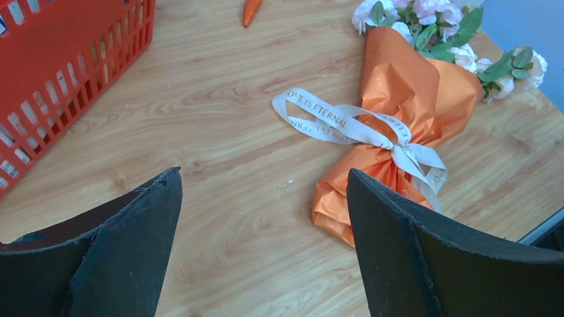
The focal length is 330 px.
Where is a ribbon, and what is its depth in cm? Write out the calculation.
Position in the image: (336, 128)
Edge pixels: (288, 90), (444, 181)
Apparent size = √((444 − 288)² + (181 − 90)²) = 181 px
Real size ≈ 26.0 cm
Distance from the camera = focal length × real size ÷ apparent size = 330 × 26.0 ÷ 181 = 47.4 cm
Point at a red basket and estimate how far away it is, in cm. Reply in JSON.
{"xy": [14, 93], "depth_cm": 28.3}
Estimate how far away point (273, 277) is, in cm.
38.0
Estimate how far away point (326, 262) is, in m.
0.400
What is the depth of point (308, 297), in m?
0.377
